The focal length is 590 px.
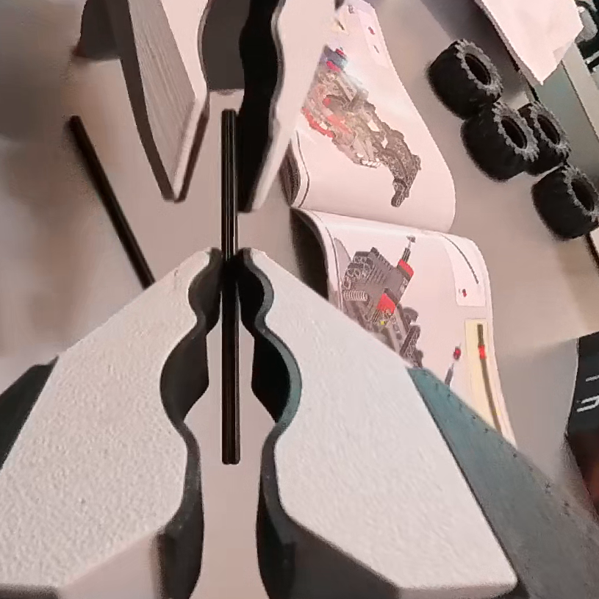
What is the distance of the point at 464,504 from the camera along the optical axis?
0.07 m

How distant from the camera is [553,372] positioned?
1.338ft

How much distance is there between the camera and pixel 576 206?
0.47m

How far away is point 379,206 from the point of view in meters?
0.35

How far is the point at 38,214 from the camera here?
0.22 meters

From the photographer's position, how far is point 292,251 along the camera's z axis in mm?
303
